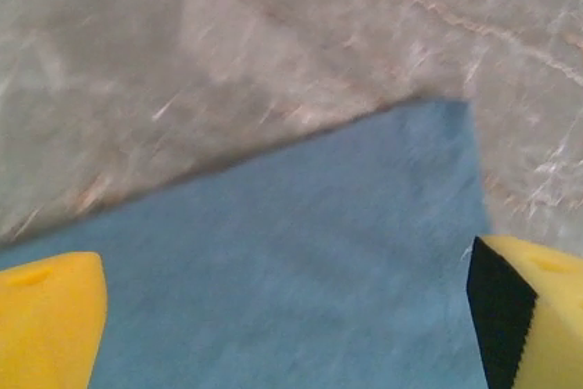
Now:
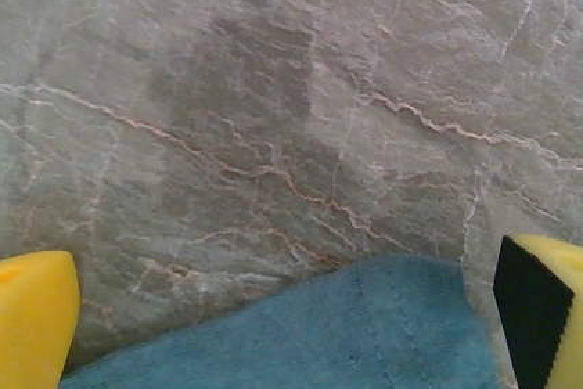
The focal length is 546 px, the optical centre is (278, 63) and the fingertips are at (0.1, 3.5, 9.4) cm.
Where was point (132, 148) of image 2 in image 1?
[266, 24]
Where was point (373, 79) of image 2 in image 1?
out of view
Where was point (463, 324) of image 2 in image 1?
[466, 140]
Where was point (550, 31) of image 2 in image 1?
out of view
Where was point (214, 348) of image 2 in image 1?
[304, 162]
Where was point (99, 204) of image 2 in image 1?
[243, 59]
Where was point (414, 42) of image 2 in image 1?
out of view
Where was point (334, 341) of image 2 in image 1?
[385, 154]
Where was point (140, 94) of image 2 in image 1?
out of view
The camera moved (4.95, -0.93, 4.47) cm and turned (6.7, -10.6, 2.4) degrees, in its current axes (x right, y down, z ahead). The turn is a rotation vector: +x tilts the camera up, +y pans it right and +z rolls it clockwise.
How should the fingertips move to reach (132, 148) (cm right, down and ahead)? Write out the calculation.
Same point in image 1: (266, 24)
Lens distortion: small
Corrected for the turn = (266, 24) rotated by (-6.7, 10.6, -2.4) degrees = (368, 86)
Shift in x = 368 - 132 = 236 px
Pixels from centre = 368 - 278 = 90 px
Depth = (focal length * move right - pixels from centre * move ahead) / shift = (546 * 4.95 - 90 * 4.47) / 236 = (2702.7 - 402.3) / 236 = 2300.4 / 236 = 9.7 cm
Right of the camera = (x - centre x) * depth / focal length = (132 - 278) * 9.7 / 546 = -2.6 cm
Down from the camera = (y - centre y) * depth / focal length = (148 - 63) * 9.7 / 546 = 1.5 cm
Offset = (right, down, depth) - fingertips = (-2.6, 1.5, 9.7) - (0.1, 3.5, 9.4) = (-2.7, -2.0, 0.3) cm
If I closed now, would that point be between the fingertips? maybe
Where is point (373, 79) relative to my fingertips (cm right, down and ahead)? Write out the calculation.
Same point in image 1: out of view, so can't triangulate
Depth ~ 10.3 cm
Right of the camera = (x - centre x) * depth / focal length = (373 - 278) * 10.3 / 546 = 1.8 cm
Down from the camera = (y - centre y) * depth / focal length = (79 - 63) * 10.3 / 546 = 0.3 cm
Offset = (right, down, depth) - fingertips = (1.8, 0.3, 10.3) - (0.1, 3.5, 9.4) = (1.7, -3.2, 0.9) cm
If I closed now, would that point be between the fingertips? no
